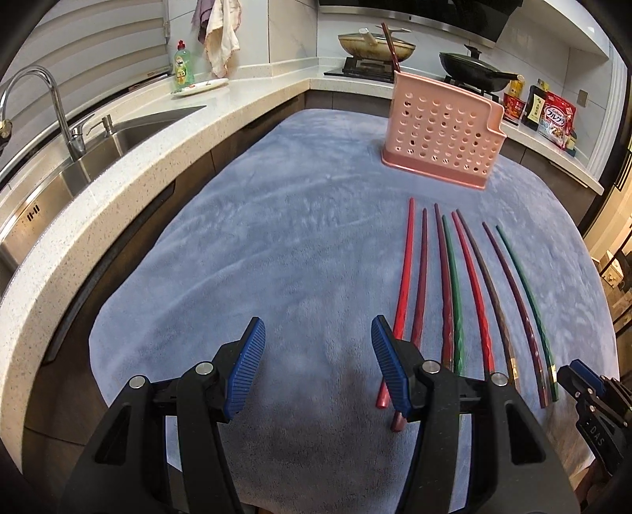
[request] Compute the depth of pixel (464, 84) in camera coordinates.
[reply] 683 mm
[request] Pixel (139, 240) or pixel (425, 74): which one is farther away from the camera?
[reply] Pixel (425, 74)
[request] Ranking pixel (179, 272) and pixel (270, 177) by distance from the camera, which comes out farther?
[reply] Pixel (270, 177)
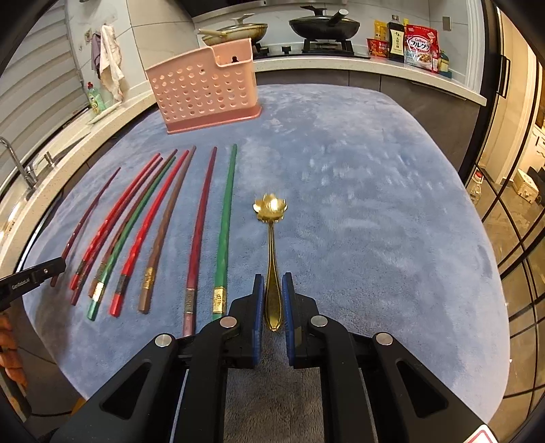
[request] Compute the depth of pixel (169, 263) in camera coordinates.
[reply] 162 mm
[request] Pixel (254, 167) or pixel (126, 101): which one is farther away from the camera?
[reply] Pixel (126, 101)
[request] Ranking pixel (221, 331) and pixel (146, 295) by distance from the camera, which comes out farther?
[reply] Pixel (146, 295)
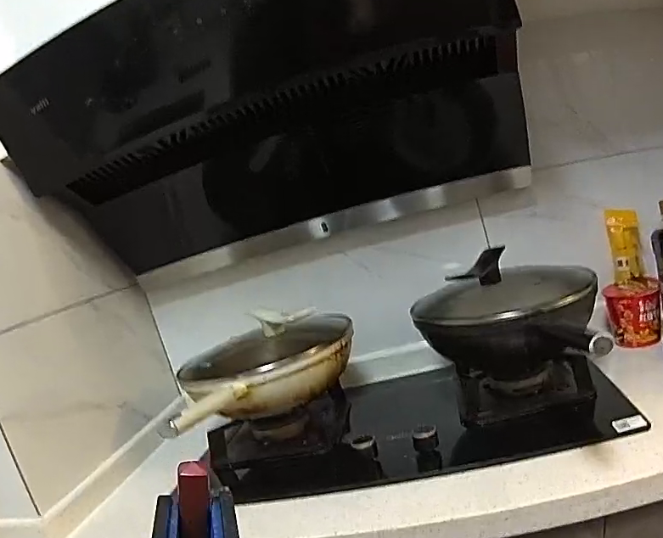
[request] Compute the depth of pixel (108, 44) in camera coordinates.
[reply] 738 mm
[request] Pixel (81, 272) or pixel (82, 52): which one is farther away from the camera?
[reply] Pixel (81, 272)
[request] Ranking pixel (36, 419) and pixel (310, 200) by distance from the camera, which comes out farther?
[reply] Pixel (310, 200)
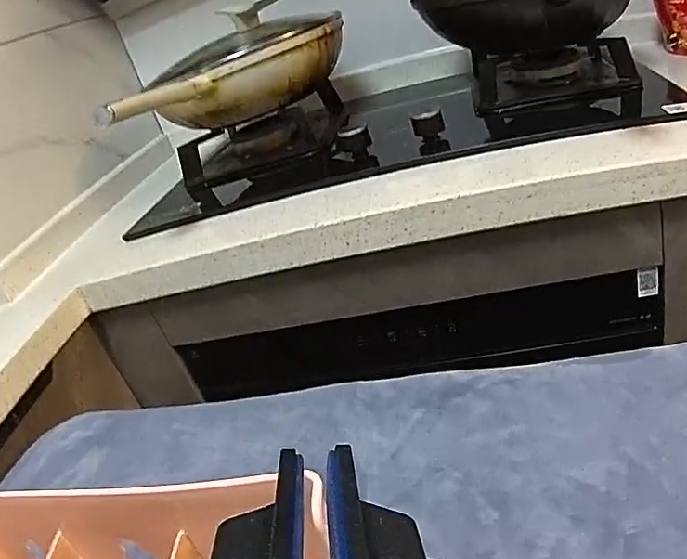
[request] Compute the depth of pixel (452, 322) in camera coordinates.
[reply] 624 mm
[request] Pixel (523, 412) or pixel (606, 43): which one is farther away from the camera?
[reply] Pixel (606, 43)
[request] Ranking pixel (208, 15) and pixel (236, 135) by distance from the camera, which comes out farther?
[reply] Pixel (208, 15)
